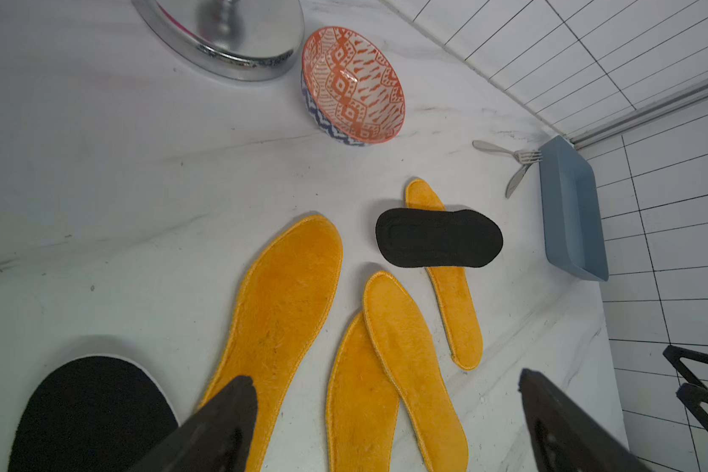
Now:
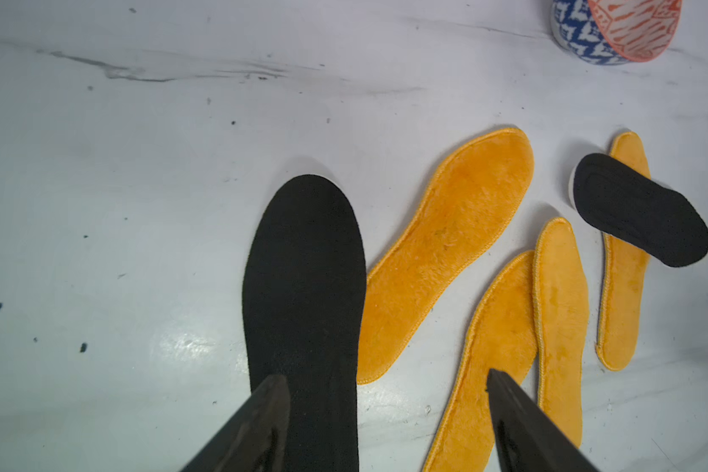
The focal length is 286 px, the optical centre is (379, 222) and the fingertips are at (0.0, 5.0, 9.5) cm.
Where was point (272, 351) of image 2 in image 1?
out of view
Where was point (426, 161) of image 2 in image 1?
[231, 279]
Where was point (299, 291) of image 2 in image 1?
out of view
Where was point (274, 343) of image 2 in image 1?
out of view
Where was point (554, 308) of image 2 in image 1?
[397, 350]
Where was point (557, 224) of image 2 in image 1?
[376, 278]
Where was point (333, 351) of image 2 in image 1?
out of view
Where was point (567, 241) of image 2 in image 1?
[391, 288]
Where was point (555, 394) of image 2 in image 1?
[427, 422]
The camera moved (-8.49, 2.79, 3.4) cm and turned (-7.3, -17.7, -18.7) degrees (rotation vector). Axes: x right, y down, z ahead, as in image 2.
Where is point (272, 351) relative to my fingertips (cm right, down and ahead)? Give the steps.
In image 1: out of view, so can't triangulate
Depth ≈ 18.5 cm
Right of the camera ≈ -7.0 cm
Down from the camera ≈ 7.8 cm
Offset = (right, down, depth) - fingertips = (-7.0, 7.8, 18.5) - (0.0, 5.0, 9.5) = (-7.0, 2.8, 9.0) cm
Between the fingers? no
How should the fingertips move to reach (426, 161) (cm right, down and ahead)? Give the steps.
In image 1: (231, 279)
Lens distortion: small
With the camera's turn undone = (231, 279) rotated by (7.3, 17.7, 18.7) degrees = (326, 207)
Disparity in x = 326 - 426 = -100 px
Pixels from centre = 326 - 379 = -53 px
Depth = (focal length × move right - pixels from centre × move ahead) / disparity = (286 × (-8.49) - (-53) × 3.4) / (-100) = (-2428.14 - (-180.2)) / (-100) = -2247.94 / (-100) = 22.5 cm
Right of the camera ≈ 3.7 cm
Down from the camera ≈ -4.5 cm
Offset = (right, down, depth) - fingertips = (3.7, -4.5, 22.5) - (0.0, 5.0, 9.5) = (3.7, -9.5, 13.0) cm
Between the fingers? no
